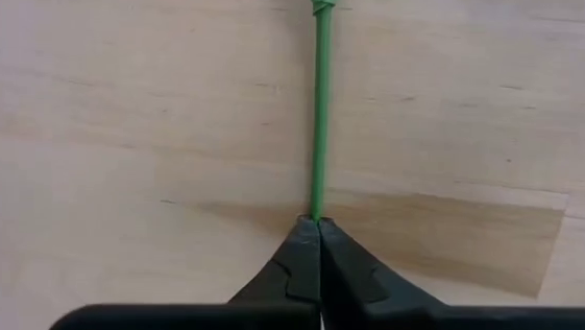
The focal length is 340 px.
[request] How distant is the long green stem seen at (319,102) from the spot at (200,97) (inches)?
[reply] Close to 1.2 in.
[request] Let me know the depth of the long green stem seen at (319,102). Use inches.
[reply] Roughly 3.3 in.
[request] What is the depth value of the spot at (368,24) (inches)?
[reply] Somewhere near 3.2 in.
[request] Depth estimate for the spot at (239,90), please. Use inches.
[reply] About 3.4 in from the camera.
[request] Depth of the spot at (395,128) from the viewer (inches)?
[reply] 3.4 in.
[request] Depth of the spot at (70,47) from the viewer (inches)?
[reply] The spot at (70,47) sits about 3.5 in away.
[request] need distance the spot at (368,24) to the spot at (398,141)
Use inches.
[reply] That's roughly 1.2 in.
